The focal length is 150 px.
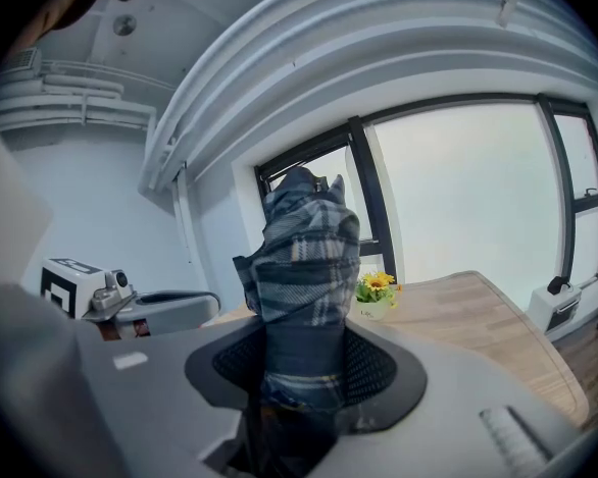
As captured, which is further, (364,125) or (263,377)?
(364,125)

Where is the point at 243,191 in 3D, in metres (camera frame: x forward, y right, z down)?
(1.171, -0.446, -0.383)

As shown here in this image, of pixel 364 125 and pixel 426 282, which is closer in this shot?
pixel 426 282

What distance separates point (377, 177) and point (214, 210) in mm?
1350

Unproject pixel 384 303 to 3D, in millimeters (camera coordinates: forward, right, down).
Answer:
(482, 303, 231)

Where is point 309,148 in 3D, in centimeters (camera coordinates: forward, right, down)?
(105.9, 7.6, -68.3)

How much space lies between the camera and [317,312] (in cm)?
7.8

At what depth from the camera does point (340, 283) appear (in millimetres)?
83

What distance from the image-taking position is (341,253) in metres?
0.085

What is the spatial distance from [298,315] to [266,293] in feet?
0.073

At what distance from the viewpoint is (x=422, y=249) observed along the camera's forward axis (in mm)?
847

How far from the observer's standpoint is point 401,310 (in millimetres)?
479

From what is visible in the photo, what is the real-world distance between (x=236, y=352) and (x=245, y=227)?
114.0 cm

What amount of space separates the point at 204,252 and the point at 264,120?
1.374m

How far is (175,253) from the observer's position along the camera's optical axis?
138.8 centimetres

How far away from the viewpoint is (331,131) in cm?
95.7

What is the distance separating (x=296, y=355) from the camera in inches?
3.03

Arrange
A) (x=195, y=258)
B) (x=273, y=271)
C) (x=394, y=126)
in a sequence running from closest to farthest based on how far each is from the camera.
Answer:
(x=273, y=271)
(x=394, y=126)
(x=195, y=258)

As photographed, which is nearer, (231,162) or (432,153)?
(432,153)

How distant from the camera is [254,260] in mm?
93

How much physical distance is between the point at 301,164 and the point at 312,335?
122.0 cm

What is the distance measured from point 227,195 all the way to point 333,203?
130.7 cm

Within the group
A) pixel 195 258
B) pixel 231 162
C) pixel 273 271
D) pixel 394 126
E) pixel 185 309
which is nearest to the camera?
pixel 273 271
